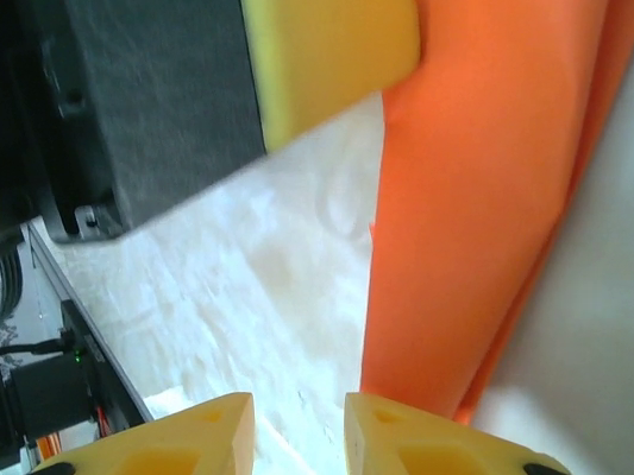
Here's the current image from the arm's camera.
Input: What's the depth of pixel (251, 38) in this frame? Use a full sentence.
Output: Pixel (251, 38) has a depth from the camera of 66 mm.
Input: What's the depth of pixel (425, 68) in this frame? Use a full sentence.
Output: Pixel (425, 68) has a depth from the camera of 94 mm.
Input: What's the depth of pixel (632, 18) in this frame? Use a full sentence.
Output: Pixel (632, 18) has a depth from the camera of 71 mm.
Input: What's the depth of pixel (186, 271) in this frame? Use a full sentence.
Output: Pixel (186, 271) has a depth from the camera of 218 mm.
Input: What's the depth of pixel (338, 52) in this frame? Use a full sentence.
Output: Pixel (338, 52) has a depth from the camera of 75 mm.
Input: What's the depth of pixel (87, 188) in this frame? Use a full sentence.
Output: Pixel (87, 188) has a depth from the camera of 90 mm.
